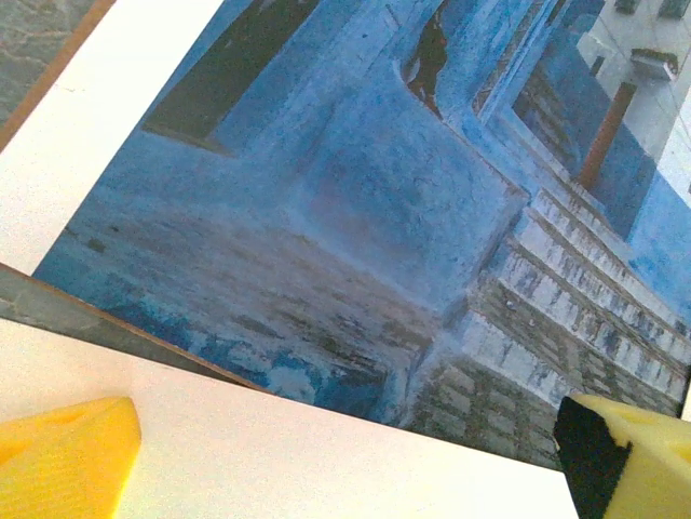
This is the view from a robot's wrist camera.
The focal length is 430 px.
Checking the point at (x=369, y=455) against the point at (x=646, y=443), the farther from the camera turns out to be the point at (x=369, y=455).
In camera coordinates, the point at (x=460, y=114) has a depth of 13 cm.
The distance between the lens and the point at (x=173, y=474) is 10 cm.
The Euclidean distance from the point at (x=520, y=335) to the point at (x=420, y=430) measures 5 cm.
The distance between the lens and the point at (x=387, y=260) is 12 cm.
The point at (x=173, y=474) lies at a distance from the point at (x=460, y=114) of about 12 cm.
